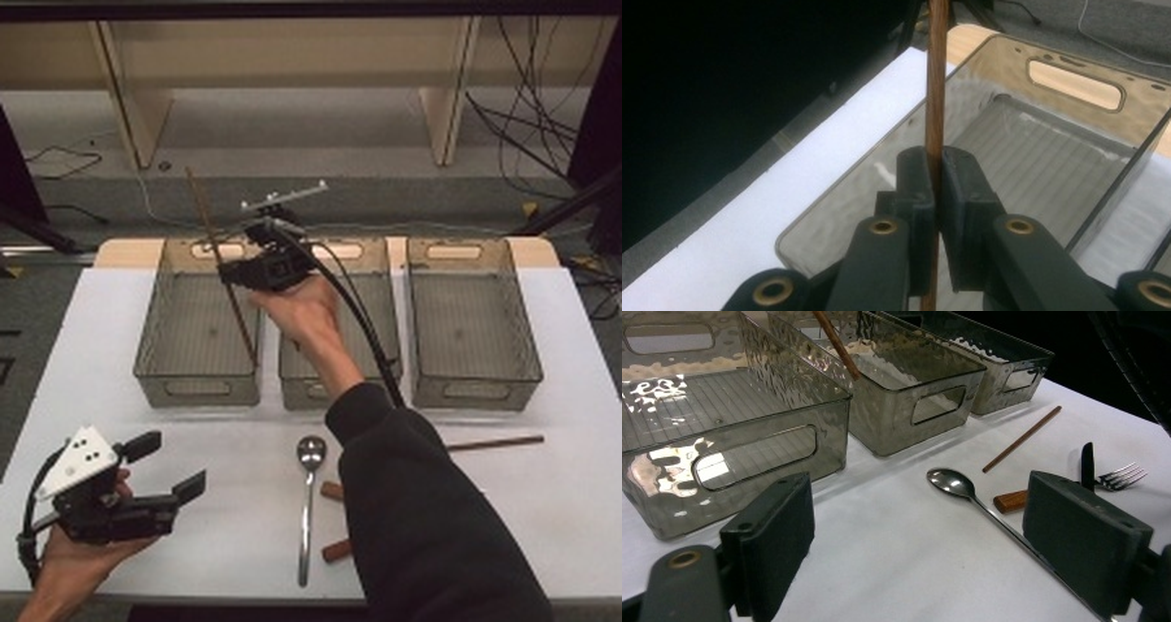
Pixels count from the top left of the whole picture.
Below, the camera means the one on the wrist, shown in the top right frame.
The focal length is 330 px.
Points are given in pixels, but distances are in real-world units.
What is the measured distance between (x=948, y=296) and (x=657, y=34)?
92.0cm

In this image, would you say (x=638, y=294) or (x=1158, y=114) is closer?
(x=1158, y=114)

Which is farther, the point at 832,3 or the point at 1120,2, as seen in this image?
the point at 1120,2

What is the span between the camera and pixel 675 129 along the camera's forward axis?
37.84 inches

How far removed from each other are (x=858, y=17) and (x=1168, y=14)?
114.5 centimetres

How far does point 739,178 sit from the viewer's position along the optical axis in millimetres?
1380

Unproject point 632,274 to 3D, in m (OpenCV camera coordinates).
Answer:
(-0.988, 0.447, 1.252)

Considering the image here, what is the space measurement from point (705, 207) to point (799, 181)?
118.3 centimetres

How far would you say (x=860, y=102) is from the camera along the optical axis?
414 mm

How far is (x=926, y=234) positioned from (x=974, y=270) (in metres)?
0.01

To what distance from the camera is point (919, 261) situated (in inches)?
2.92

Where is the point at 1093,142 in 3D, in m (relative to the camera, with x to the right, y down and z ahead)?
(0.173, -0.012, 0.285)

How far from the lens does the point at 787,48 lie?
3.420ft

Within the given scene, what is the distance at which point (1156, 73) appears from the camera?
3.676ft

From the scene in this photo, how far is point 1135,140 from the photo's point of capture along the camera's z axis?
0.871 ft

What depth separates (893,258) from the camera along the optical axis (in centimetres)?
5.9

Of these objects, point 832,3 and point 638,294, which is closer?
point 638,294

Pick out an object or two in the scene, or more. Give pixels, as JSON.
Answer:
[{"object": "chopstick", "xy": [934, 82]}]
